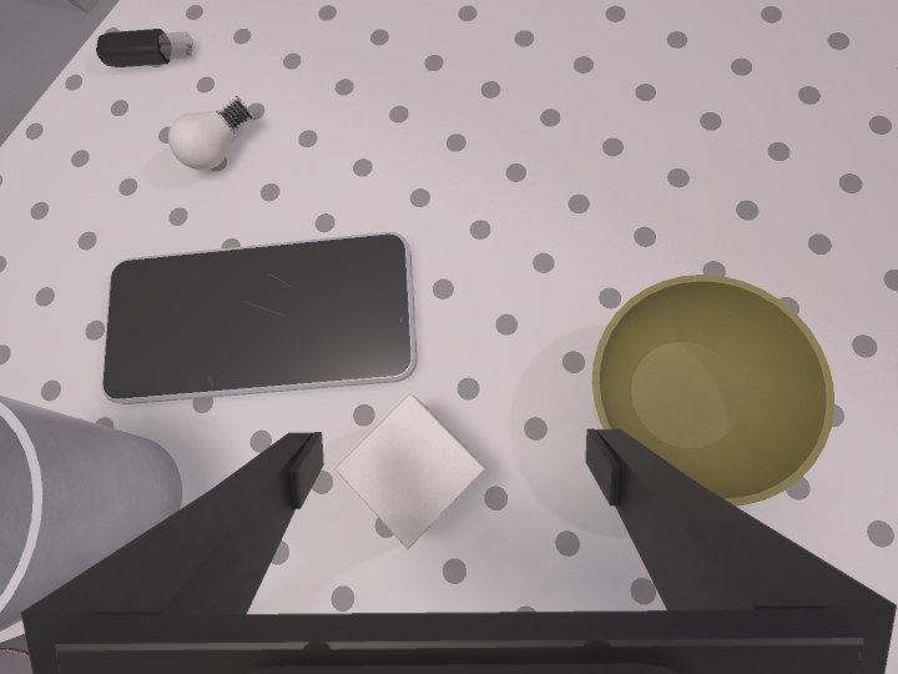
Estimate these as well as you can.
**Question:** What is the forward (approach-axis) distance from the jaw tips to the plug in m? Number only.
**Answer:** 0.184

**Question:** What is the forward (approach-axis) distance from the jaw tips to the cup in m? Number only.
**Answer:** 0.019

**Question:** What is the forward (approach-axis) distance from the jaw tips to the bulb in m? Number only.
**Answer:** 0.144

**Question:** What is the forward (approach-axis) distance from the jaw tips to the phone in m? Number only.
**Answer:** 0.117

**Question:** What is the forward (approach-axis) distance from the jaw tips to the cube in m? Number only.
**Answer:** 0.052

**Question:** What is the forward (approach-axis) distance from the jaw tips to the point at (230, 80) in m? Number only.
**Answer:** 0.187

